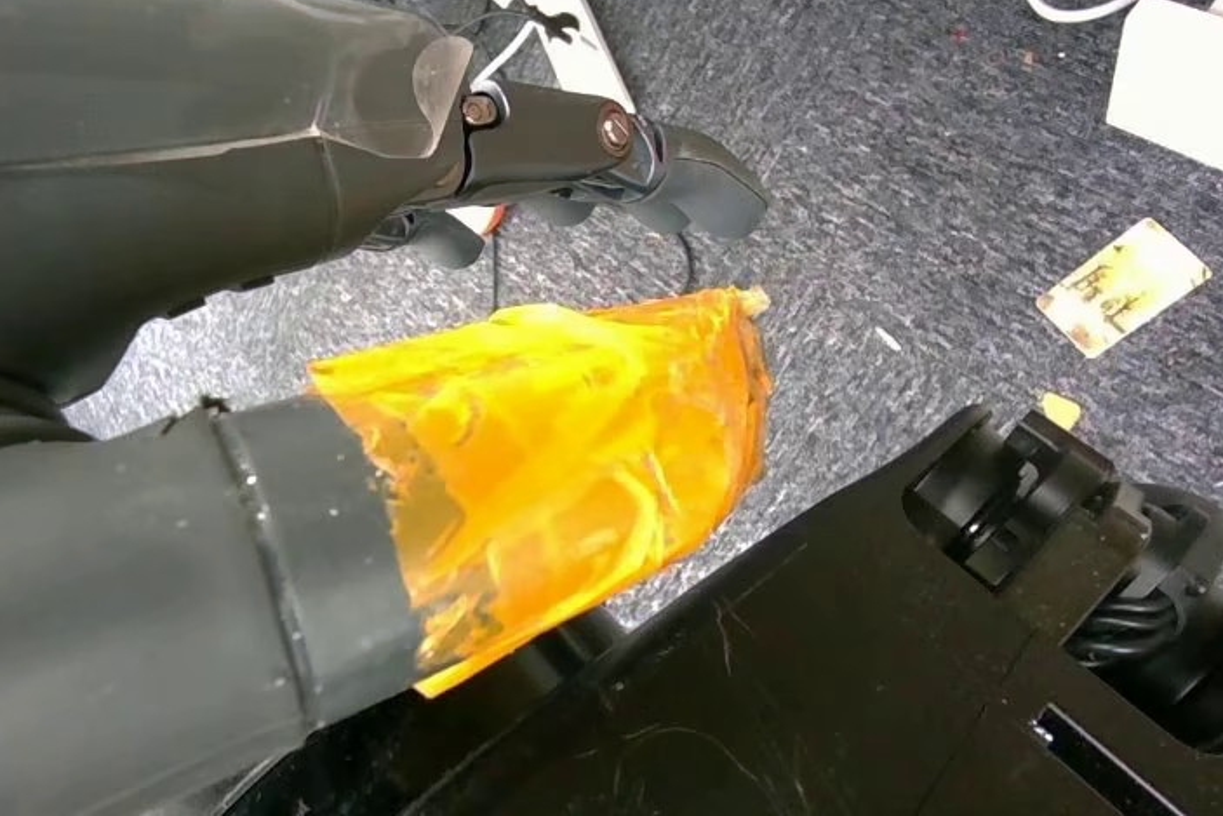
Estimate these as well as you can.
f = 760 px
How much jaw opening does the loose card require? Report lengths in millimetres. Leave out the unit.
52

